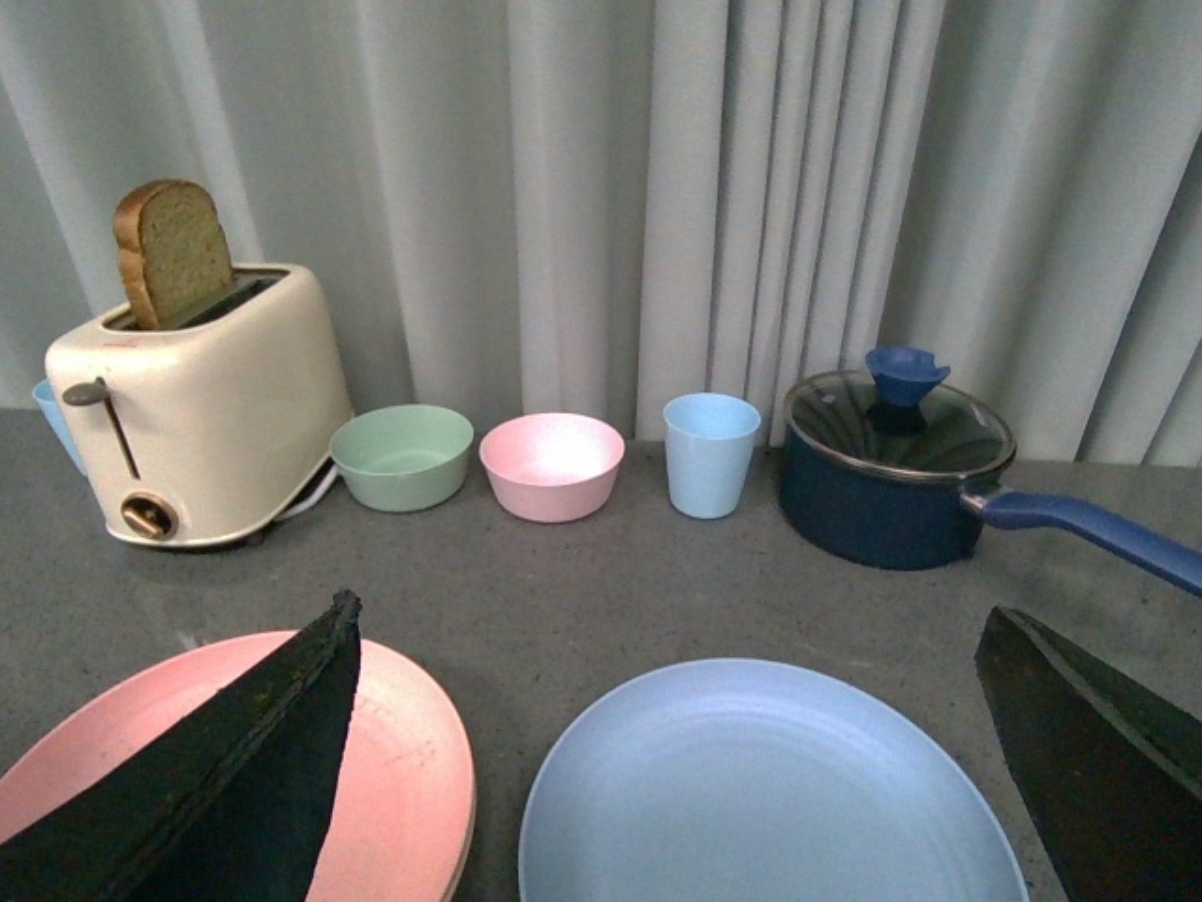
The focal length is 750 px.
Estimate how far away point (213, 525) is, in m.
0.53
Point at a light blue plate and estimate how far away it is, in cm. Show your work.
Pixel: (770, 799)
Endpoints: (536, 779), (970, 779)
Size in the image = 970 − 536 = 434 px
Actual size ≈ 21.1 cm
Distance from the camera = focal length × actual size ÷ size in the image = 750 × 21.1 ÷ 434 = 36.5 cm
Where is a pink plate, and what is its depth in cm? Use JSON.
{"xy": [404, 762], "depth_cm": 38.6}
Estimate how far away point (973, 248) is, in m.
0.60
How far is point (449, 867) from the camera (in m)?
0.32
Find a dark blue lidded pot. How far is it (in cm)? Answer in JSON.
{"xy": [893, 461], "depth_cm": 51.4}
